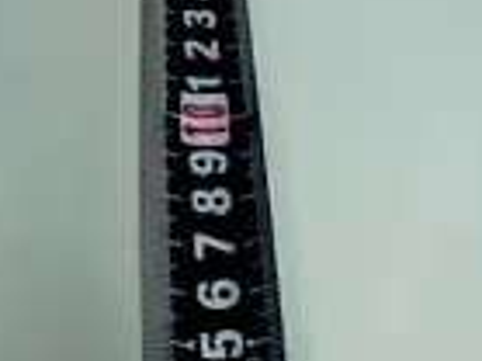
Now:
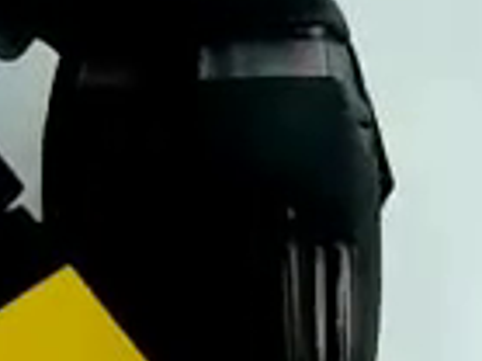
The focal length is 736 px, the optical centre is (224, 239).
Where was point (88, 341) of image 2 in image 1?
out of view
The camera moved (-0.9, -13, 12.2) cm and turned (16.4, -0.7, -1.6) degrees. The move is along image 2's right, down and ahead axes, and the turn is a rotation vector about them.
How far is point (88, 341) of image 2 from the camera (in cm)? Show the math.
In image 1: out of view, so can't triangulate
Depth by eye ≈ 7.8 cm
